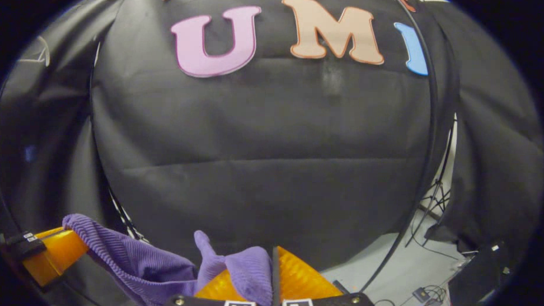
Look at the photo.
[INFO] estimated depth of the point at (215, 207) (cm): 56
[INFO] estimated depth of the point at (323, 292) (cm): 7
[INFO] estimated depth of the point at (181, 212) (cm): 53
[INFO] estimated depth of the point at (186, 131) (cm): 50
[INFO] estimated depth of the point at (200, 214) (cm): 55
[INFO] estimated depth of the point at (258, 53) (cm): 48
